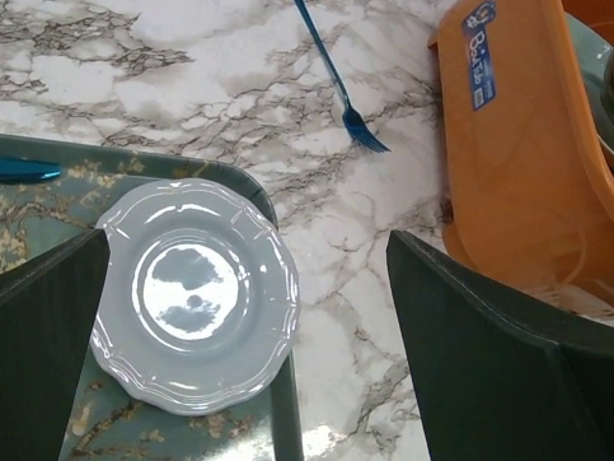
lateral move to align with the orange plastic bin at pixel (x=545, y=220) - Right: 21.6 centimeters.
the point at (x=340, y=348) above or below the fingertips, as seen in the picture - Below.
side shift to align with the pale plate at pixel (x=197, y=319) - Left: 3.9 centimeters.
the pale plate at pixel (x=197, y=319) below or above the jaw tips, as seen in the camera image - Below.
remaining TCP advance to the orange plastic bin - 13.5 centimeters.
